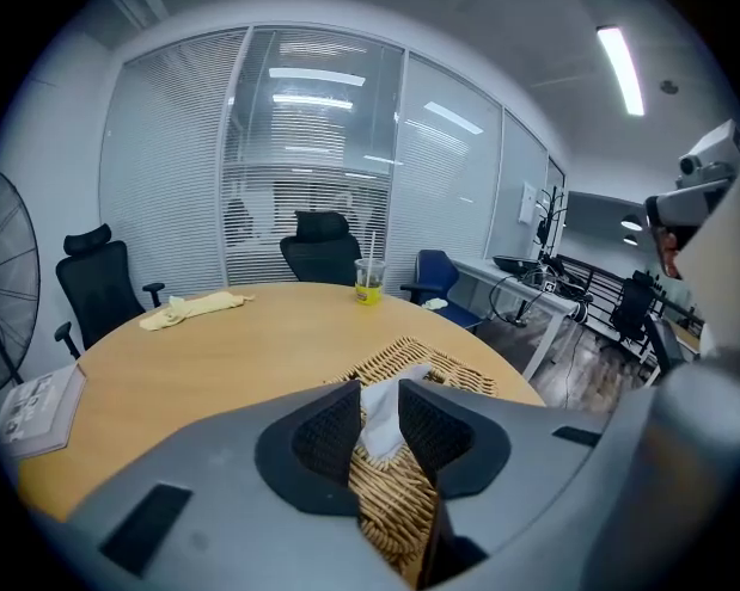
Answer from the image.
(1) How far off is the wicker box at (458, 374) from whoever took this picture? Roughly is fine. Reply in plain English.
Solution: The depth of the wicker box at (458, 374) is 0.17m.
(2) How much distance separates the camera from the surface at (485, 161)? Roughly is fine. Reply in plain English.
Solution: Looking through the camera, the surface at (485, 161) is about 1.19m away.
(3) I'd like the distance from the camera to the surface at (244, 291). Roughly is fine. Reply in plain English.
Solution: The camera is separated from the surface at (244, 291) by 0.54m.
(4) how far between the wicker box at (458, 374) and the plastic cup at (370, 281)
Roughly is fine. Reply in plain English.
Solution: distance from the wicker box at (458, 374) to the plastic cup at (370, 281) is roughly 0.37m
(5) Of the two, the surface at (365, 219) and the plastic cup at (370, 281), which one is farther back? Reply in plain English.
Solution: Comparing how far the surface at (365, 219) and the plastic cup at (370, 281) are from the camera, the farther is the surface at (365, 219).
